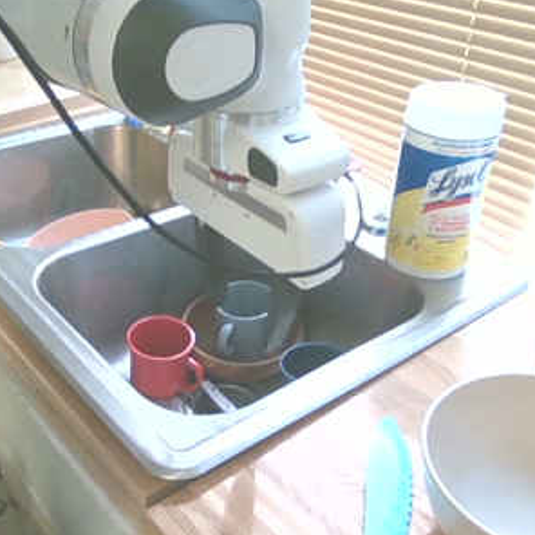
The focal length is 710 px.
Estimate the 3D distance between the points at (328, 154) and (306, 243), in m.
0.06
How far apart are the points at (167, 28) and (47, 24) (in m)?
0.10
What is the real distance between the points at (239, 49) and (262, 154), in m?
0.08
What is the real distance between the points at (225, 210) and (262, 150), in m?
0.10
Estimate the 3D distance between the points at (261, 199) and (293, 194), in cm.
5.6
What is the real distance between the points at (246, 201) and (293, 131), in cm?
7.5
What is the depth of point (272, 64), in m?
0.49
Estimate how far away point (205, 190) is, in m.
0.61
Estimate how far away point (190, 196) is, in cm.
63.5
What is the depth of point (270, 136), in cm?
50.9
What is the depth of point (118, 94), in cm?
43.6
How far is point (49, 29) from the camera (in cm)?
46.5
